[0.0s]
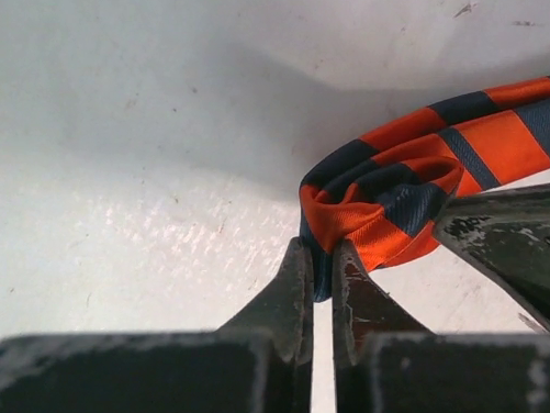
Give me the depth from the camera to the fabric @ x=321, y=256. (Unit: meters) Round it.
About 0.12 metres
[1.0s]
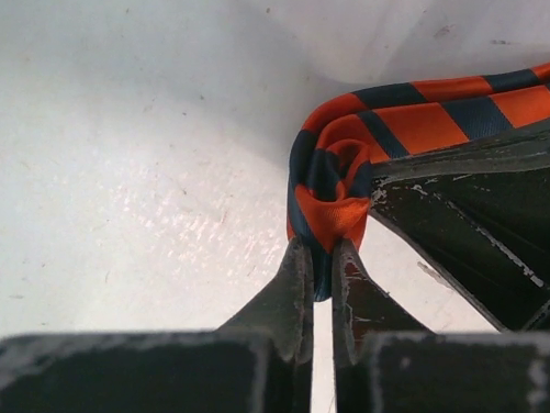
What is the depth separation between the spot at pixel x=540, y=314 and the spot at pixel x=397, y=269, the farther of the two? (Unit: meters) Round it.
About 0.10 metres
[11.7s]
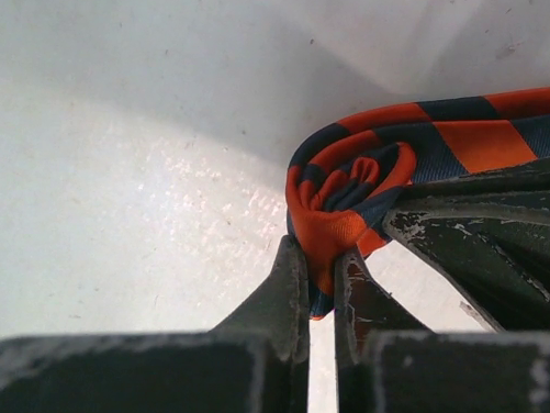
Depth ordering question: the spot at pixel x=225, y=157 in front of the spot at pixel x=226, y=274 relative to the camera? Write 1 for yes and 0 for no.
1
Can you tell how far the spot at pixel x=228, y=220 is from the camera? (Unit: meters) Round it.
About 0.18 metres
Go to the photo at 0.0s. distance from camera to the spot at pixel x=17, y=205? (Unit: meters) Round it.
About 0.14 metres
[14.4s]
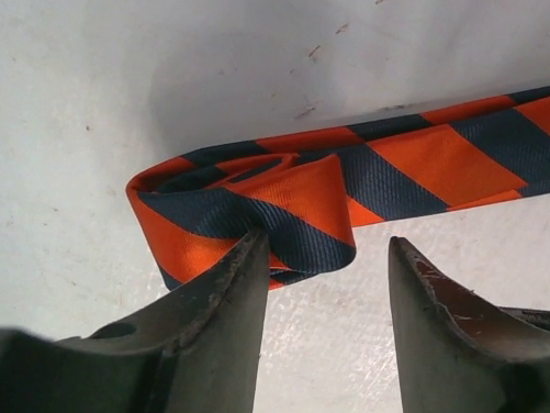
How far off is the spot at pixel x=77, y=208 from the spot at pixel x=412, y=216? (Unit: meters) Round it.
About 0.13 metres
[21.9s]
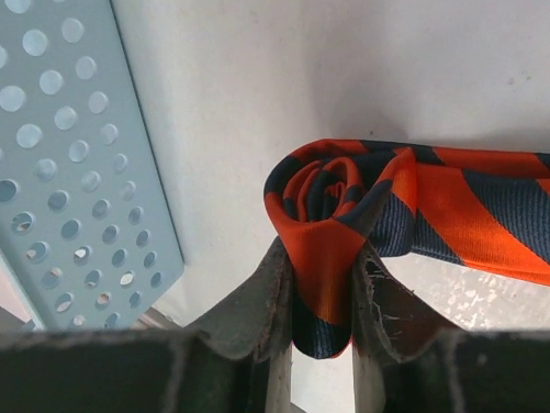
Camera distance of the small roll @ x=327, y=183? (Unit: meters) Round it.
About 0.14 metres
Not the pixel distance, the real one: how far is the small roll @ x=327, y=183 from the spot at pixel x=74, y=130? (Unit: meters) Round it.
About 0.11 metres
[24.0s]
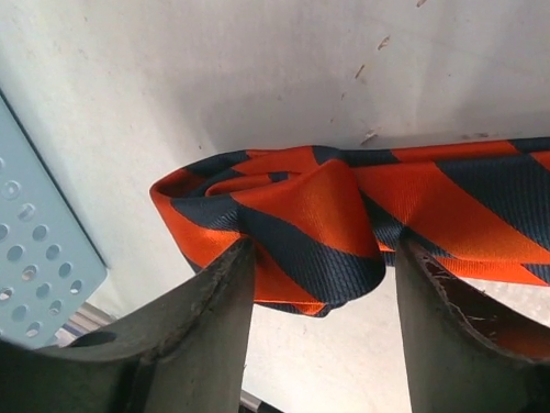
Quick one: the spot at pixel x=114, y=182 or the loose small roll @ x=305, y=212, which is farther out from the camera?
The spot at pixel x=114, y=182
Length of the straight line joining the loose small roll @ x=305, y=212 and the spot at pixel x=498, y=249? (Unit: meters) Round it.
About 0.05 metres
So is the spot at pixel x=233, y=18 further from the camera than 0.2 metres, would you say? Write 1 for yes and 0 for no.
0
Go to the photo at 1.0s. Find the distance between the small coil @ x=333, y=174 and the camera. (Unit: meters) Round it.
About 0.15 metres
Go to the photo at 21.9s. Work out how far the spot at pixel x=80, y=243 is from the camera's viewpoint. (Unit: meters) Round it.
About 0.22 metres
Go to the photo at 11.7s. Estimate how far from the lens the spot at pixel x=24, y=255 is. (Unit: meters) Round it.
About 0.17 metres
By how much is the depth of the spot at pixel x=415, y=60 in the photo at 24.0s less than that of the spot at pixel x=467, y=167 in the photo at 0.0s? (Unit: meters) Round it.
0.06 metres
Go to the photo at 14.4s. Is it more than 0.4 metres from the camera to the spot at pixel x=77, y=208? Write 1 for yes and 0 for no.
0
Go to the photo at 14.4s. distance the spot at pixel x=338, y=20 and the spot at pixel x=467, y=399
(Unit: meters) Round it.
About 0.12 metres
